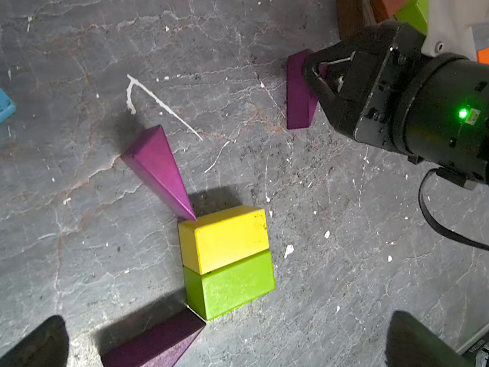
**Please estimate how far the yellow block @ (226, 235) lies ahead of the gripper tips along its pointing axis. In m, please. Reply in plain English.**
The axial distance from the jaws to the yellow block @ (226, 235) is 0.113 meters.

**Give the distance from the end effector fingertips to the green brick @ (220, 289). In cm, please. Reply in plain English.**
The green brick @ (220, 289) sits 12.8 centimeters from the gripper's fingertips.

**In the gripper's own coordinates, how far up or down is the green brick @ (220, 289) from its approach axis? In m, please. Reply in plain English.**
The gripper's vertical error to the green brick @ (220, 289), expressed in its own frame, is 0.087 meters down.

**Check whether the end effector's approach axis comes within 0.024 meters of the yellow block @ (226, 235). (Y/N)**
N.

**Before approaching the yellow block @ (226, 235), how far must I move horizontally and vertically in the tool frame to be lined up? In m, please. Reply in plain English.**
Aligning the claw with the yellow block @ (226, 235) in the gripper's frame takes 0.001 meters left and 0.060 meters down.

